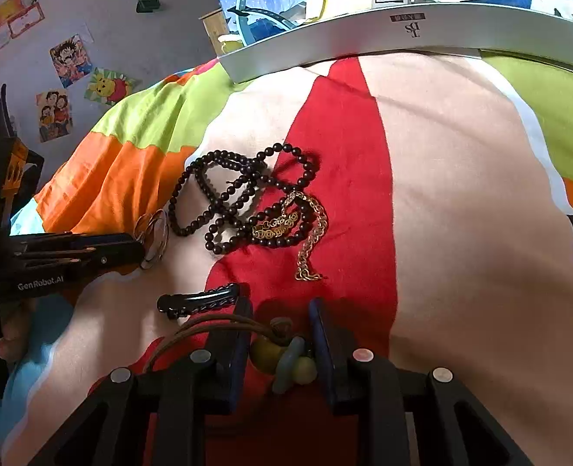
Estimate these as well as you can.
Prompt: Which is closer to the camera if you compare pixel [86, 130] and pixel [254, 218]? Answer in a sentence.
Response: When pixel [86, 130] and pixel [254, 218] are compared by distance to the camera, the closer is pixel [254, 218].

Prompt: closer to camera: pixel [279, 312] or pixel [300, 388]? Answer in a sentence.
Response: Of pixel [279, 312] and pixel [300, 388], the shallower in depth is pixel [300, 388].

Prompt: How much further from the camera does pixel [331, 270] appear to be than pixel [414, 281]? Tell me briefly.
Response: Measured from the camera, pixel [331, 270] sits behind pixel [414, 281] by 2.5cm.

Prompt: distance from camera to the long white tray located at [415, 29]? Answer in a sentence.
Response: The camera sees the long white tray located at [415, 29] at a depth of 12.1cm.

